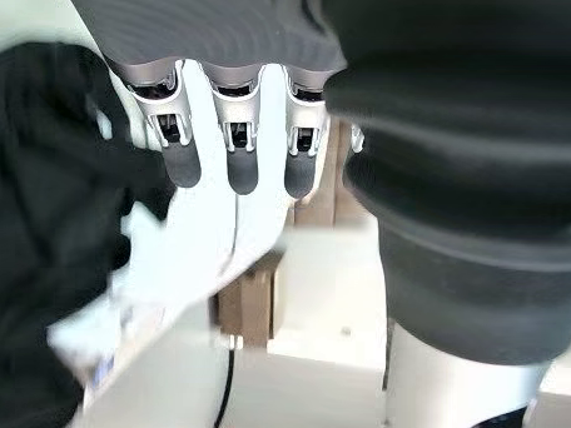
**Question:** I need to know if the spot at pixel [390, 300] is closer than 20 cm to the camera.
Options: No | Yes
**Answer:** Yes

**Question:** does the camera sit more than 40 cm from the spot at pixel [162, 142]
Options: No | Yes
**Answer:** No

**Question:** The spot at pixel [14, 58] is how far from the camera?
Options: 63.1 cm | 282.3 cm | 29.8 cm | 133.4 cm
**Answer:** 29.8 cm

